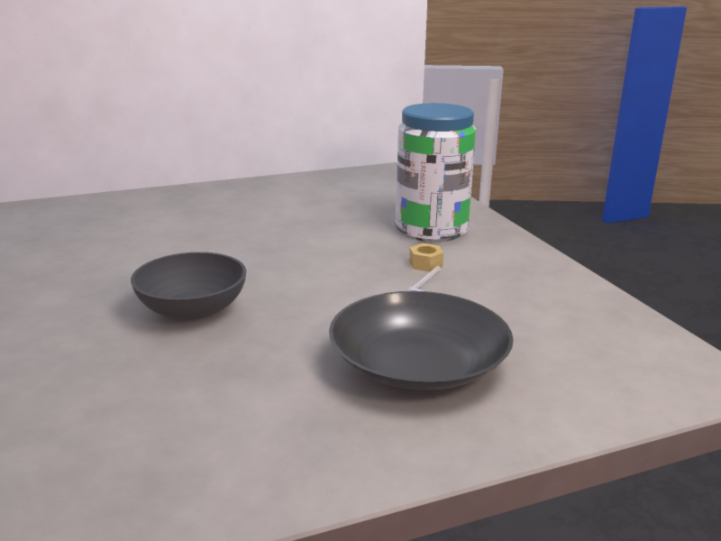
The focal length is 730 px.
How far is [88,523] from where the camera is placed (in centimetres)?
43.2

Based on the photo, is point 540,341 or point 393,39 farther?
point 393,39

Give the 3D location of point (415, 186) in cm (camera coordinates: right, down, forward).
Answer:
(6.0, -9.3, 80.8)

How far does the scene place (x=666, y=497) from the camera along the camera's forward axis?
1.657 metres

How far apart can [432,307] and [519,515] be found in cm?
111.6

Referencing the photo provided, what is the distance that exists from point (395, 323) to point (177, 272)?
223 mm

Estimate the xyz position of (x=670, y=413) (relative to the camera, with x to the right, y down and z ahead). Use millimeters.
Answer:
(227, 105, 538)

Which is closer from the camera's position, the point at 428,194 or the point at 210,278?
the point at 210,278

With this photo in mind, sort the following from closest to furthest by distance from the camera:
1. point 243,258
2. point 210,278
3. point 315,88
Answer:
point 210,278 → point 243,258 → point 315,88

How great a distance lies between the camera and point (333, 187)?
1012 millimetres

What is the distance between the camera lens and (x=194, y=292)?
0.701 m

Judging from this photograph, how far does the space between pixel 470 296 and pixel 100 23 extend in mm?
571

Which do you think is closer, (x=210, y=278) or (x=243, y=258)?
(x=210, y=278)

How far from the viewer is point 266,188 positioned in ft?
3.288

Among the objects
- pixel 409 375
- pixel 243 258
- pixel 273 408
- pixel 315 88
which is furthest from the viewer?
pixel 315 88

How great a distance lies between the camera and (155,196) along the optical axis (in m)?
0.970

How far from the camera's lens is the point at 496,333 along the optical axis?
0.600 metres

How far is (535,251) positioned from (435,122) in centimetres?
18.1

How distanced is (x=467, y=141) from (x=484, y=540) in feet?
3.385

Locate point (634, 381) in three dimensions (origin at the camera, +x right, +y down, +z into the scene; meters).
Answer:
(0.215, 0.087, 0.575)

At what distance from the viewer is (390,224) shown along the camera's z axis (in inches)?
34.84

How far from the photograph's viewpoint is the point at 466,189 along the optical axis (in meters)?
0.819

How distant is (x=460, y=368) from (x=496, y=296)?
0.147 m
